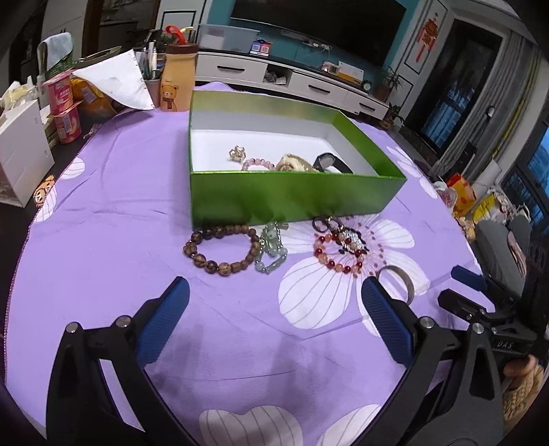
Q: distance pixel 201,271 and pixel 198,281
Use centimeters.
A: About 1.0 centimeters apart.
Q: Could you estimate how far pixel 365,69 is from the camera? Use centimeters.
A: I'd say 175.6 centimeters.
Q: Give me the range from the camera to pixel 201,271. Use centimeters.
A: Roughly 17.3 centimeters.
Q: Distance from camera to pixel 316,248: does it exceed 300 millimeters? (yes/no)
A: No
